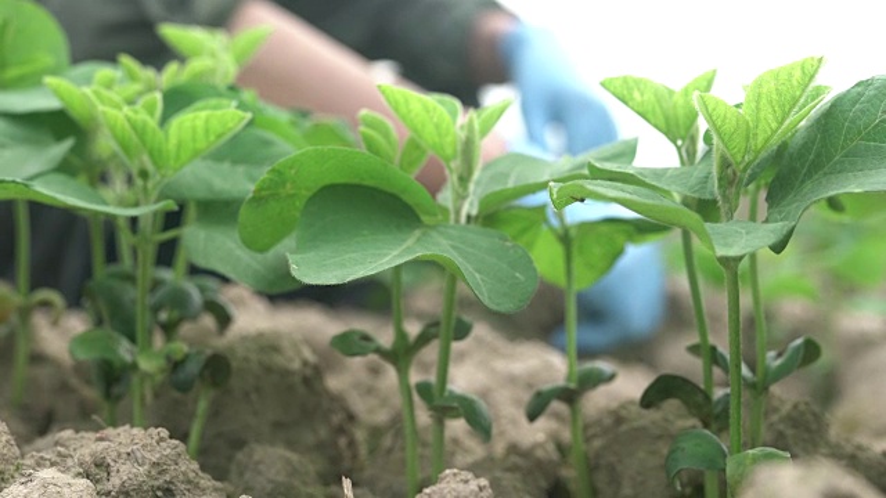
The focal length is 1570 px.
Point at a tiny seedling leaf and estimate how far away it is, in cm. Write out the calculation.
Position in the image: (425, 119)
Endpoints: (382, 85), (457, 148)
Size in the image = √((457 − 382)² + (148 − 85)²) = 98 px
Actual size ≈ 2.7 cm
Distance = focal length × actual size / size in the image = 1570 × 2.7 / 98 = 43.3 cm
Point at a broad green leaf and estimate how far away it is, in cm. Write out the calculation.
Position in the image: (403, 238)
Endpoints: (301, 224), (536, 274)
Size in the image = √((536 − 301)² + (274 − 224)²) = 240 px
Actual size ≈ 6.2 cm
Distance = focal length × actual size / size in the image = 1570 × 6.2 / 240 = 40.6 cm
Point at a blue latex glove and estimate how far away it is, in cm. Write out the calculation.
Position in the image: (554, 91)
Endpoints: (511, 31), (594, 147)
Size in the image = √((594 − 511)² + (147 − 31)²) = 143 px
Actual size ≈ 9.3 cm
Distance = focal length × actual size / size in the image = 1570 × 9.3 / 143 = 102.1 cm
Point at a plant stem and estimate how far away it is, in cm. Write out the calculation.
Position in the image: (759, 334)
Endpoints: (756, 184), (759, 444)
Size in the image = √((759 − 756)² + (444 − 184)²) = 260 px
Actual size ≈ 7.2 cm
Distance = focal length × actual size / size in the image = 1570 × 7.2 / 260 = 43.5 cm
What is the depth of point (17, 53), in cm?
55.0
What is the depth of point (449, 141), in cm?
43.6
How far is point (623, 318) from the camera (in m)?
1.004
